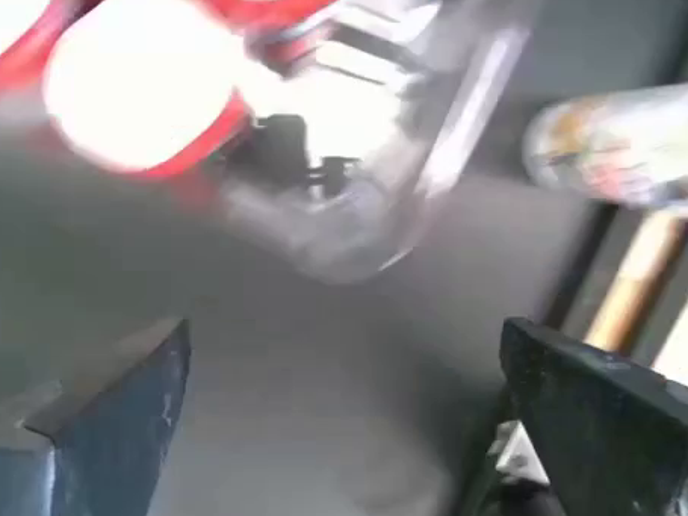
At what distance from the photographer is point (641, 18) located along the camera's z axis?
30.8cm

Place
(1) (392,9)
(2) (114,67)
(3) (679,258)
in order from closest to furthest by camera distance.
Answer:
1. (2) (114,67)
2. (1) (392,9)
3. (3) (679,258)

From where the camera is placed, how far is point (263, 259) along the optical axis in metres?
0.32

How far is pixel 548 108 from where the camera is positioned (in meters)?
0.31

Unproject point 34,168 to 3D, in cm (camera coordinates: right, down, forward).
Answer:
(-19.1, -5.5, 28.5)

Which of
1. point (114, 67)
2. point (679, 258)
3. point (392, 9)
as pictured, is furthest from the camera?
point (679, 258)

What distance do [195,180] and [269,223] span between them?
53mm

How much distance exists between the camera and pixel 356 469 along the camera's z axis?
1.187 ft

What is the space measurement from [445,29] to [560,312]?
0.662ft

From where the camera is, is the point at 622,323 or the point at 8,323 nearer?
the point at 8,323

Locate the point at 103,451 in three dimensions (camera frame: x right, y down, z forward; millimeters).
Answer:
(-34, 27, 66)

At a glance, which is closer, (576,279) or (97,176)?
(97,176)

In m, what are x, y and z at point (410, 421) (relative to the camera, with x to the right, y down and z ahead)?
(0.047, 0.117, 0.358)

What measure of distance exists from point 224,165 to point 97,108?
13.4 cm

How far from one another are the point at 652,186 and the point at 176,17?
0.683 feet

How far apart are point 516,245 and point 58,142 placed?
0.30 m

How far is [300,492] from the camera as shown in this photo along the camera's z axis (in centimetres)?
36.1

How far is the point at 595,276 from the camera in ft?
1.12

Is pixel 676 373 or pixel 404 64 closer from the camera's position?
pixel 404 64

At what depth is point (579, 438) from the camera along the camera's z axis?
0.08 m

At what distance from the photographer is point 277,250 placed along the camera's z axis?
31.6 cm

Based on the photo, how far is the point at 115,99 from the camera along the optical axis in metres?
0.17

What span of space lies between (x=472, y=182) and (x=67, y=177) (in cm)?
25.4
